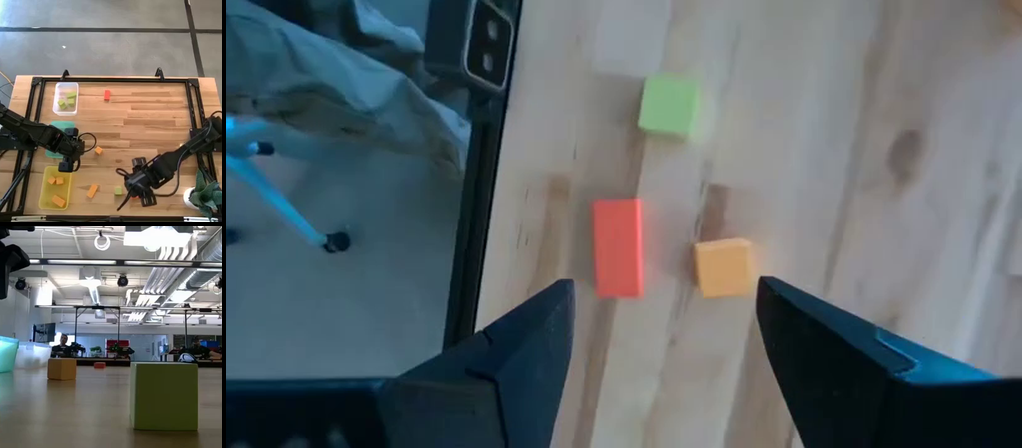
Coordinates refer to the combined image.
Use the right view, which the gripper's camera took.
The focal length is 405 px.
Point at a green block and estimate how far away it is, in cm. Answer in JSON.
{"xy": [669, 102], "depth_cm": 22.4}
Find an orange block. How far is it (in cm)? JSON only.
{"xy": [724, 267], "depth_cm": 23.1}
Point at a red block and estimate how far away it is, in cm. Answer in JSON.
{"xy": [618, 247], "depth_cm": 24.9}
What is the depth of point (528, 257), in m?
0.274
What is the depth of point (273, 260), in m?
1.245
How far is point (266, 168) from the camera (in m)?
1.205
